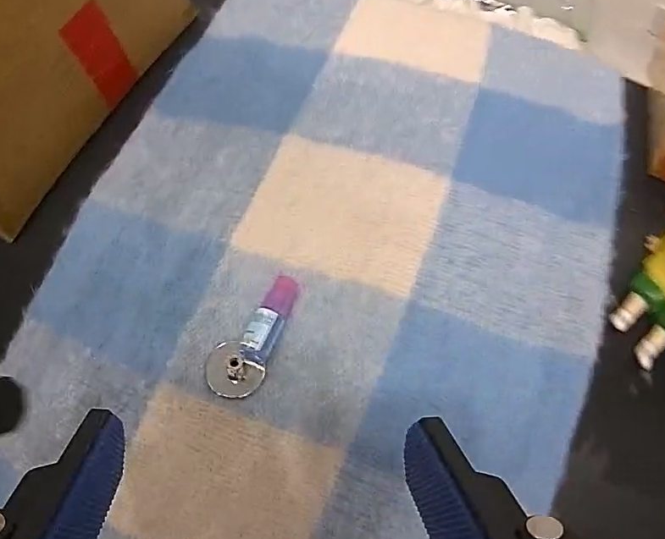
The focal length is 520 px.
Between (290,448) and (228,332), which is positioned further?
(228,332)

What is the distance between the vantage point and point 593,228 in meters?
0.34

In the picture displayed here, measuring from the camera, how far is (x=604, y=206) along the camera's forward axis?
0.35 meters

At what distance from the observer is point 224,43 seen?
0.43 metres

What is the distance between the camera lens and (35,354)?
327 millimetres

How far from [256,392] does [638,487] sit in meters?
0.26

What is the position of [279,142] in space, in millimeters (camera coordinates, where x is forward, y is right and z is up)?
(385, -38, 96)

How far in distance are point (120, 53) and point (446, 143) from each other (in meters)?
0.28

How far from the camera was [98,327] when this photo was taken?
33.3 centimetres

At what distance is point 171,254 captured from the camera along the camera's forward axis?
1.155 feet

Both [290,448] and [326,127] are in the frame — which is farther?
[326,127]

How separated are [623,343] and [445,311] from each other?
0.13 metres

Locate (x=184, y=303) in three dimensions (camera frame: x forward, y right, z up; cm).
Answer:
(33.7, -9.8, -2.2)

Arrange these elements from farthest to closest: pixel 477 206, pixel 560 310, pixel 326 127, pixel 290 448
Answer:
1. pixel 326 127
2. pixel 477 206
3. pixel 560 310
4. pixel 290 448

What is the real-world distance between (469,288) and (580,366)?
9.1 cm

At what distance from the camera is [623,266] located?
333mm

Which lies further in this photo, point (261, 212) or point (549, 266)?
point (261, 212)

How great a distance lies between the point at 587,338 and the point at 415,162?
173 mm

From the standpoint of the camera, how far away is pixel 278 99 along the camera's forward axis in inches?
15.86

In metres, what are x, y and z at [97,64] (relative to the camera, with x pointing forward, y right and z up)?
(0.372, -0.186, 0.171)

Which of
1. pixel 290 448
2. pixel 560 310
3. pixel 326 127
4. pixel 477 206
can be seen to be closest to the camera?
pixel 290 448

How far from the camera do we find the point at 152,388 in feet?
1.03

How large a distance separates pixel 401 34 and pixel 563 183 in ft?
0.63
